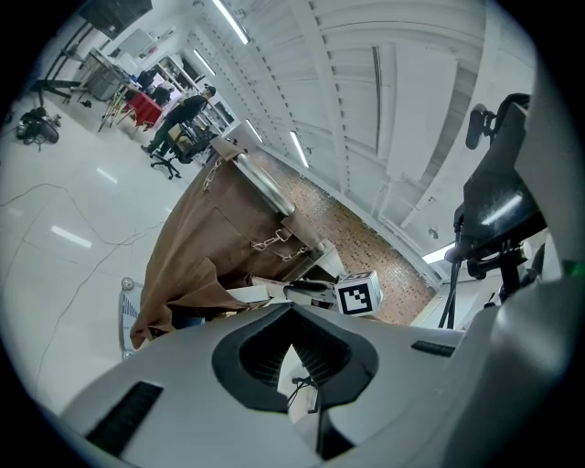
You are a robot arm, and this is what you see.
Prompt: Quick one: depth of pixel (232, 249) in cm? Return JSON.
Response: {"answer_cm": 23.4}

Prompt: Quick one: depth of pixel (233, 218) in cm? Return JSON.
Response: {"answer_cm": 21.5}

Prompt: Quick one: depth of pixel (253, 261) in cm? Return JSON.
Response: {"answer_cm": 27.0}

